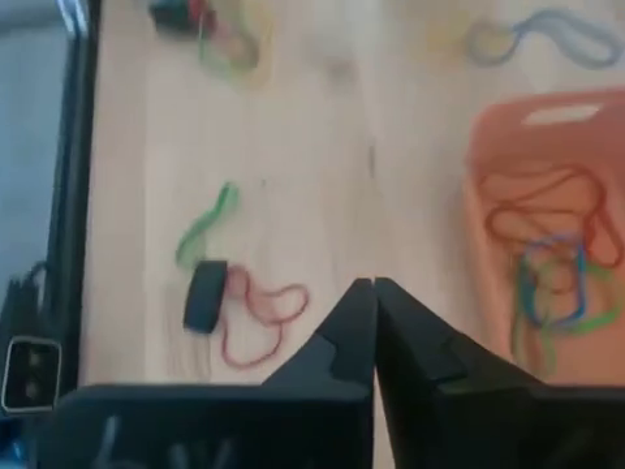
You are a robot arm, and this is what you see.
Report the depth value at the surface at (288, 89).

approximately 364 millimeters

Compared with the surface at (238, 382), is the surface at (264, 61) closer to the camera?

no

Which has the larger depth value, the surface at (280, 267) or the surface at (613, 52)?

the surface at (613, 52)

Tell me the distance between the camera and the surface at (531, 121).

approximately 274 millimeters

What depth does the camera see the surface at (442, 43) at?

approximately 373 millimeters

